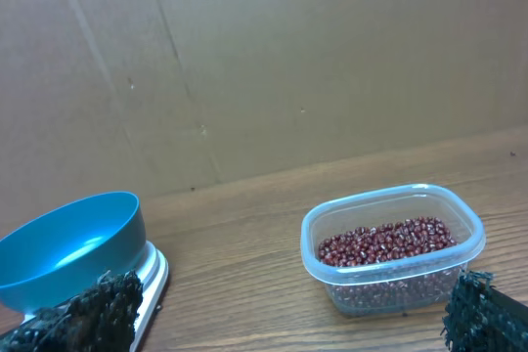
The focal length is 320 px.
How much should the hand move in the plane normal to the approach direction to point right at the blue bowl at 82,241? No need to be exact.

29 cm left; 18 cm down

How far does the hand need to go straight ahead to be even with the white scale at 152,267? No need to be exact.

around 22 cm

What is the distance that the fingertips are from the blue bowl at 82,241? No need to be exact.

around 44 cm

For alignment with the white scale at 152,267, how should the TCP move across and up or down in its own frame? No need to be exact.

18 cm left; 18 cm down

